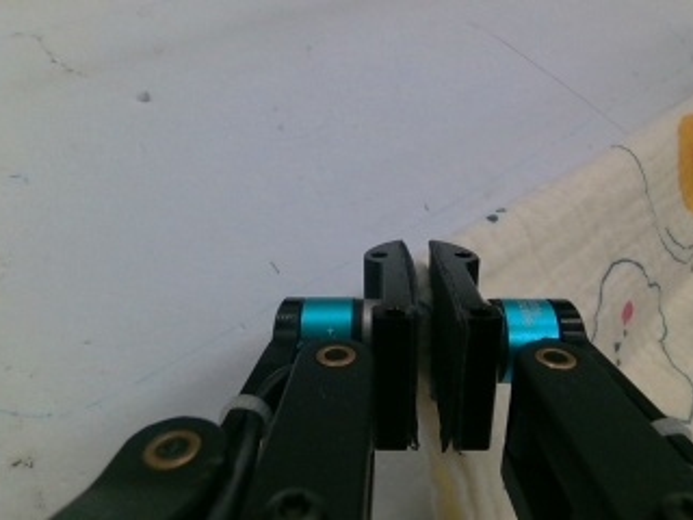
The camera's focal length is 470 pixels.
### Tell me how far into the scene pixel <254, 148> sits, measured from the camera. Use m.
0.195 m

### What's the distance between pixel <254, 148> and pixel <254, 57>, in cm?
6.4 cm

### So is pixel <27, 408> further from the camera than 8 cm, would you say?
yep

